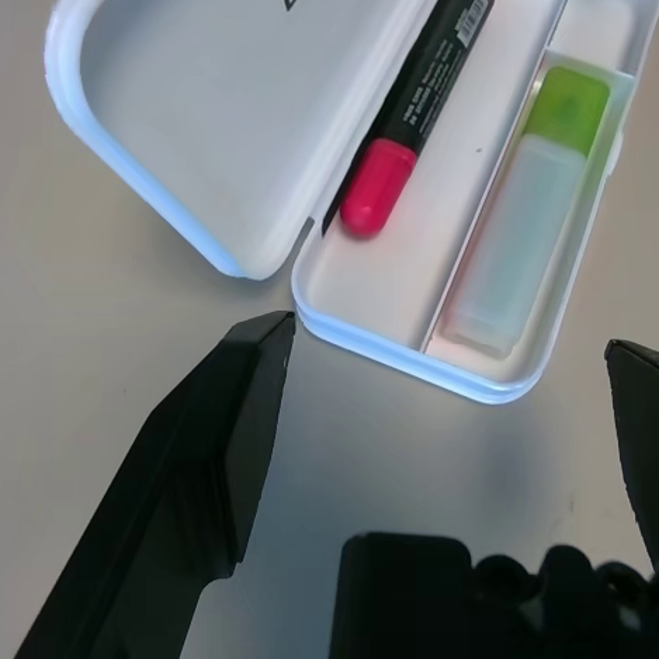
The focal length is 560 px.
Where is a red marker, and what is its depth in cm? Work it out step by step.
Location: (420, 93)
Endpoints: (391, 94), (438, 116)
Apparent size = sqrt((438 - 391)^2 + (116 - 94)^2) = 52 px
Physical size ≈ 1.9 cm
Depth = focal length * physical size / apparent size = 560 * 1.9 / 52 = 20.5 cm
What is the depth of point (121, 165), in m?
0.12
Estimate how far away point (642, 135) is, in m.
0.22
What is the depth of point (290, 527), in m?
0.16
